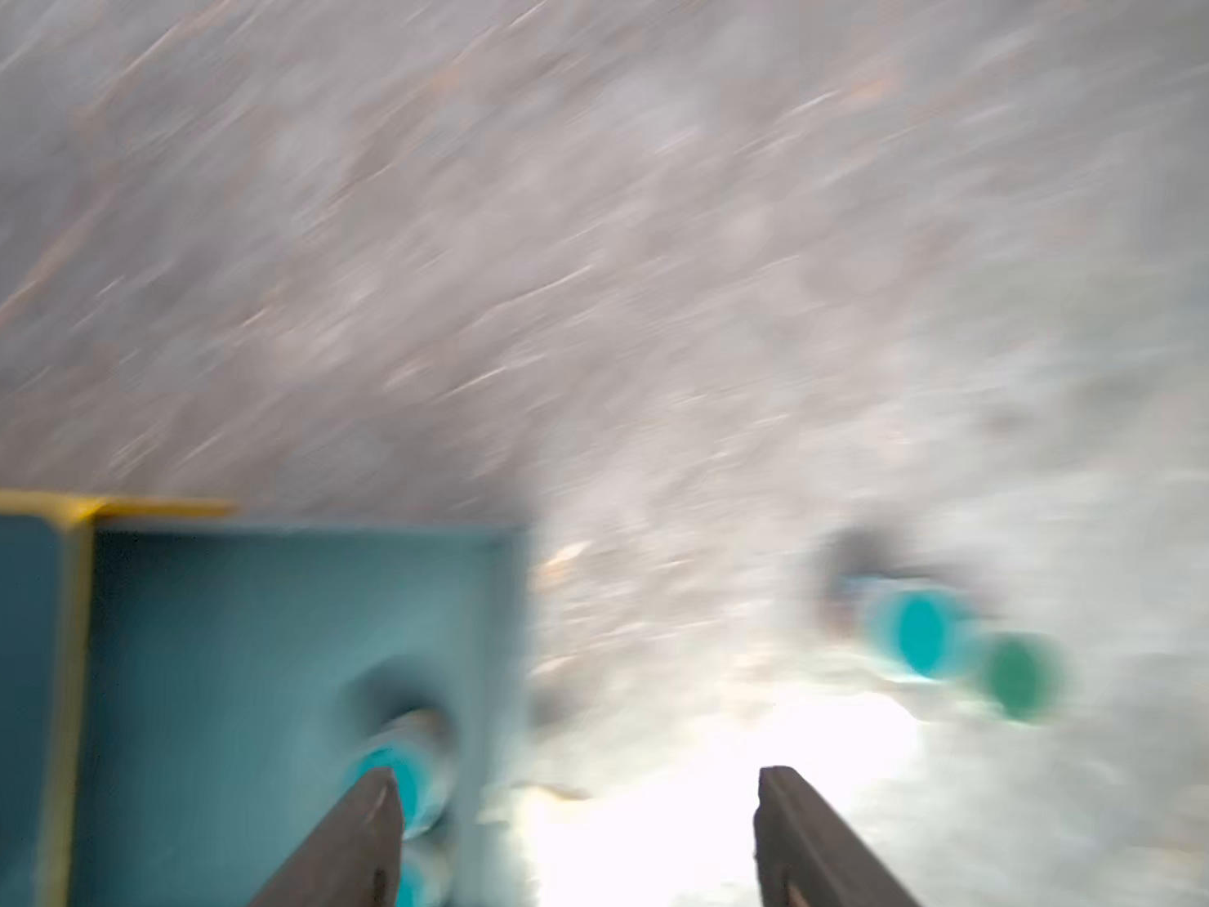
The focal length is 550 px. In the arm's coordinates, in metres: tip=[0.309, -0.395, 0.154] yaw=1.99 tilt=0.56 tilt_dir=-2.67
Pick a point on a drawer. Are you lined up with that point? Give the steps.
Drawer: pixel (254, 645)
Going straight down, the gripper lands at: (579, 642)
Offset right in the image ≈ -0.140 m
Offset up in the image ≈ -0.001 m
Image right, in the arm's axes = (cos(yaw), sin(yaw)) = (cos(1.99), sin(1.99)) = (-0.407, 0.913)
Image up, in the arm's axes = (-sin(yaw), cos(yaw)) = (-0.913, -0.407)
Move = offset right · image right + offset up · image up = -0.140 · (-0.407, 0.913) + (-0.001) · (-0.913, -0.407) = (0.058, -0.127) m
Target = tip + move = (0.309, -0.395) + (0.058, -0.127) = (0.367, -0.522) m
Length of the move = √(0.058² + (-0.127)²) = 0.140 m
Lined up (within 0.02 m)? 0.140 ≥ 0.02, so no
